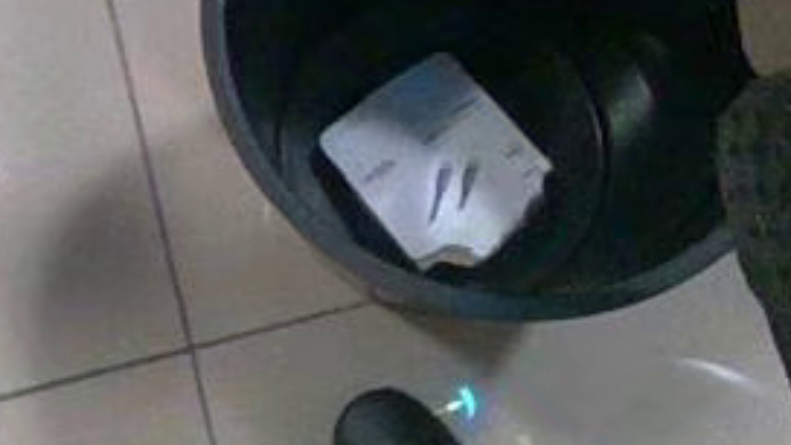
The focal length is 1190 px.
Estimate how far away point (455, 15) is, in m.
0.72
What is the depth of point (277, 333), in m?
0.68
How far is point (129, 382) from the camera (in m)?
0.67
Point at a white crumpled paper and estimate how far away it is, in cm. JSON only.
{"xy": [437, 164], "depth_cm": 68.1}
